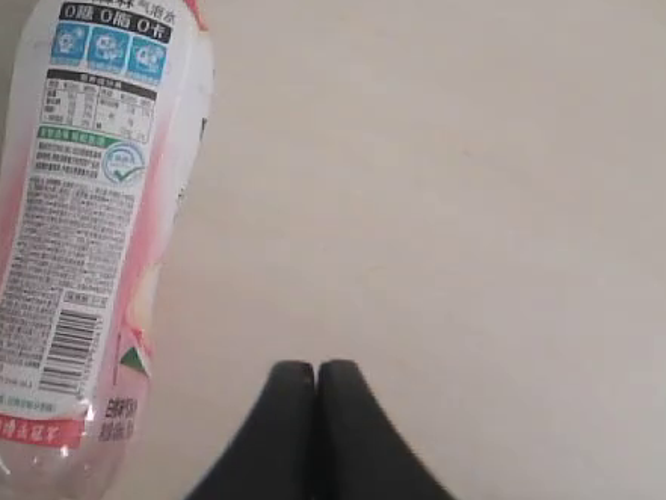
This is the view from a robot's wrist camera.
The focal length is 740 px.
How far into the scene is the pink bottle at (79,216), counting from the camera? Around 23.2 cm.
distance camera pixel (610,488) Depth: 33.7 cm.
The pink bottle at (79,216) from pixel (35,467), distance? Roughly 7.7 cm.
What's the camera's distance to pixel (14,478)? Approximately 22.7 cm.
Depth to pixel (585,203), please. Approximately 34.1 cm.
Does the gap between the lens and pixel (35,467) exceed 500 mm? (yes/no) No.
